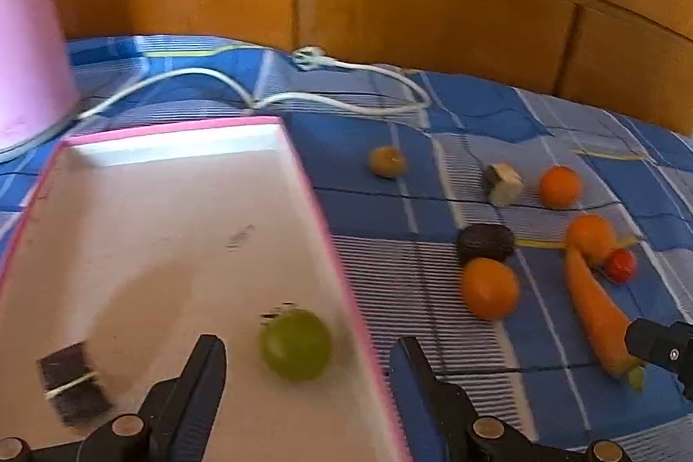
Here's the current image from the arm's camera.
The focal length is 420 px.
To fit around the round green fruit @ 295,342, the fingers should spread 32 millimetres.
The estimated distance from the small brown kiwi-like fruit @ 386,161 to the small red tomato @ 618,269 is 199 millimetres.
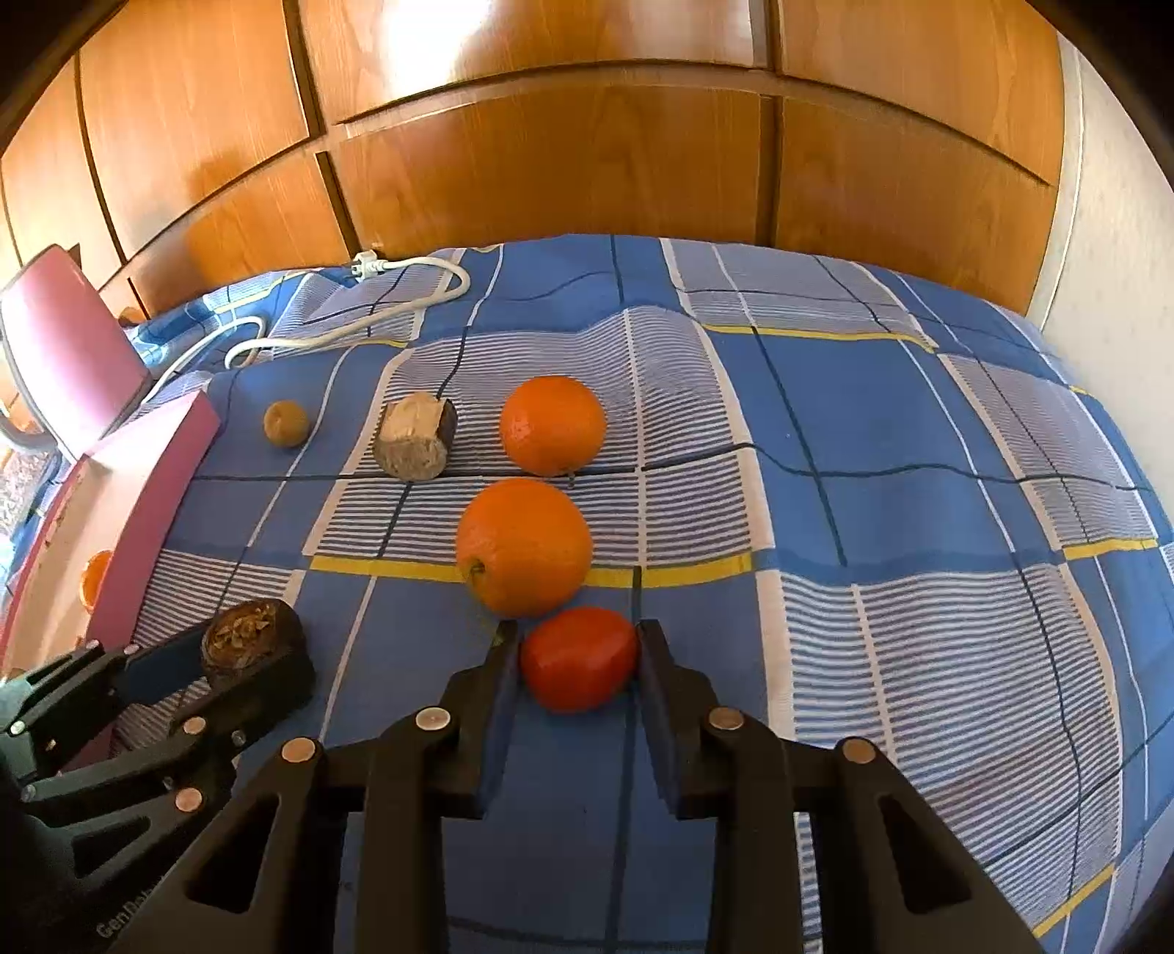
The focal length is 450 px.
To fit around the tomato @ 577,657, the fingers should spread 31 millimetres.
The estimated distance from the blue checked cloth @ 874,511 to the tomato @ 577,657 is 125 millimetres.
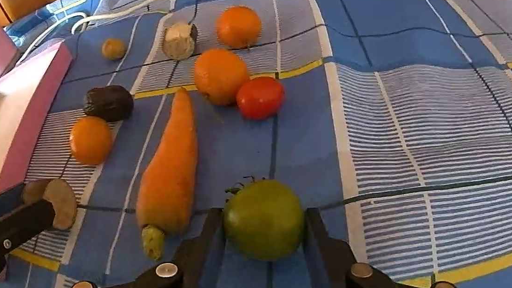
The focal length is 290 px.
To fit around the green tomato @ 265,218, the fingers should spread 32 millimetres.
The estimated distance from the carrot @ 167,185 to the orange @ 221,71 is 82 millimetres.
